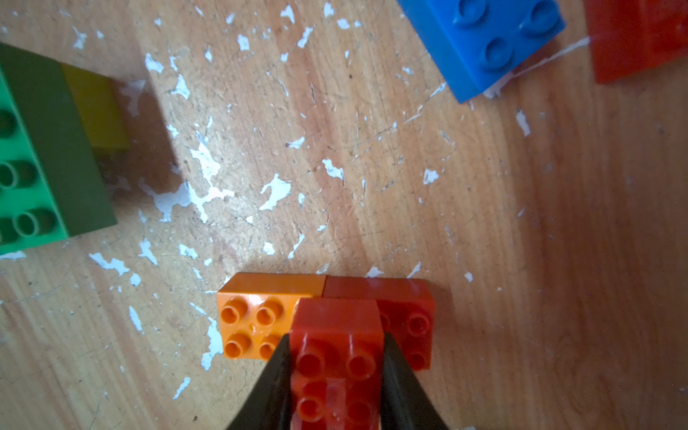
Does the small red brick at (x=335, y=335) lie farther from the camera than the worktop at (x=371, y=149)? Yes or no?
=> No.
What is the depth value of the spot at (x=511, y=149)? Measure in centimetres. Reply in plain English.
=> From where the picture was taken, the spot at (x=511, y=149) is about 10.9 cm away.
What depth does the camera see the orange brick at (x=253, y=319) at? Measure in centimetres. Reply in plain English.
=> From where the picture was taken, the orange brick at (x=253, y=319) is about 11.0 cm away.
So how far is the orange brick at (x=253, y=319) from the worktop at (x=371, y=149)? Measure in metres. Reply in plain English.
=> The actual distance between the orange brick at (x=253, y=319) and the worktop at (x=371, y=149) is close to 0.091 m.
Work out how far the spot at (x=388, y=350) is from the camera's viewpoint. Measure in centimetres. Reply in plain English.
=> The depth of the spot at (x=388, y=350) is 7.3 cm.
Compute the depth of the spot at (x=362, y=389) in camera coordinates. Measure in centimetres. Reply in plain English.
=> The estimated depth of the spot at (x=362, y=389) from the camera is 6.8 cm.
